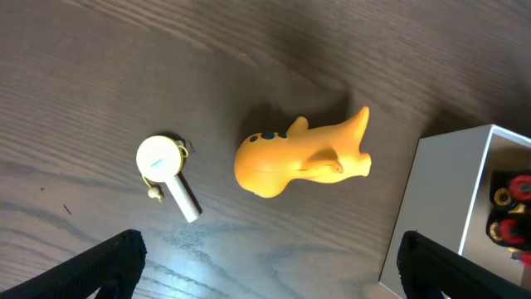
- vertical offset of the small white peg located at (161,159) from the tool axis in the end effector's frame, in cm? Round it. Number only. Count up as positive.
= -6
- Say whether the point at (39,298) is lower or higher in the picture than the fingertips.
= lower
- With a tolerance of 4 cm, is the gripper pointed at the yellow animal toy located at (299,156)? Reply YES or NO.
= NO
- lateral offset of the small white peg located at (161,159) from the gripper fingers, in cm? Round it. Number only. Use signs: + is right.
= -11
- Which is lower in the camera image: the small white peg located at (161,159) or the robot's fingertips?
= the robot's fingertips
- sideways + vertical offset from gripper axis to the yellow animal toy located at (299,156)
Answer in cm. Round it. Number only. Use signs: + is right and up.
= (3, -5)
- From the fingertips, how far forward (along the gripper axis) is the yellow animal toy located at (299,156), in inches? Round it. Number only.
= 6
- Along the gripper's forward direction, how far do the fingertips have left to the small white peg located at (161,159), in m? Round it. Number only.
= 0.19
